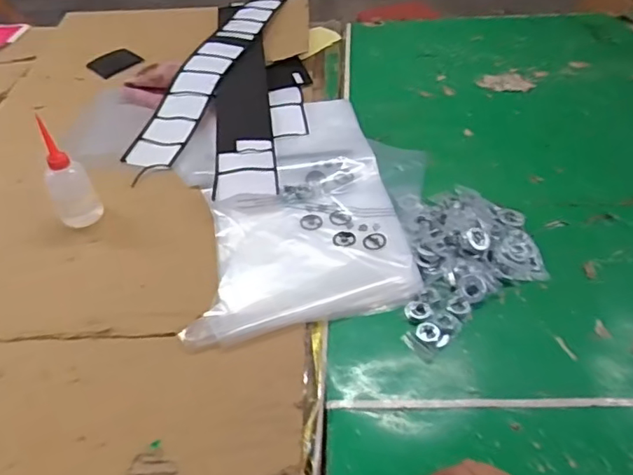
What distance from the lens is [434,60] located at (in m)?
1.137

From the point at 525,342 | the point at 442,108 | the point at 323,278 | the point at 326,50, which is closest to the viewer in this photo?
the point at 525,342

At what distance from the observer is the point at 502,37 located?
3.472ft

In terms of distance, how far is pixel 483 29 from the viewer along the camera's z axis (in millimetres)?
1074

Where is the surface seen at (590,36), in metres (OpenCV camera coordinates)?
(0.544, -0.398, 1.062)

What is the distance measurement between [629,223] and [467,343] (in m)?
0.308

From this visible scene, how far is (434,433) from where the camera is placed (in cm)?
57.6

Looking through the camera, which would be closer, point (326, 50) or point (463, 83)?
point (463, 83)

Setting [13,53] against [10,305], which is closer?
[10,305]

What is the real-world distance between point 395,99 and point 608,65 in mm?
411

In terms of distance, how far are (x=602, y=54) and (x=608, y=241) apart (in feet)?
1.570

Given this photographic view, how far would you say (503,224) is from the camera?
0.761 meters

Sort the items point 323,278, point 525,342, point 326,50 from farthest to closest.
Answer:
point 326,50 > point 323,278 > point 525,342

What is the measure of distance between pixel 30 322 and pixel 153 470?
0.279 m

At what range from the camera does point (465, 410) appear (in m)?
0.592

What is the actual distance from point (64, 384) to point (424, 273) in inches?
18.15

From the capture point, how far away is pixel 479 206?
0.801 meters

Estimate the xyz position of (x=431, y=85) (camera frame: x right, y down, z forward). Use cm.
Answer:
(22.3, -29.3, 105.0)

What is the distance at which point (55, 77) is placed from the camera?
1121mm

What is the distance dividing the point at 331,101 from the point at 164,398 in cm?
62.3

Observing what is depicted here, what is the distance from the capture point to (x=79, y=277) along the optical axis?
30.37 inches

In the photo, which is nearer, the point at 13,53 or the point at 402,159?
the point at 402,159

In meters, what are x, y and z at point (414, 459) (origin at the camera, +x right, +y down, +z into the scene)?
(0.101, 0.230, 0.561)
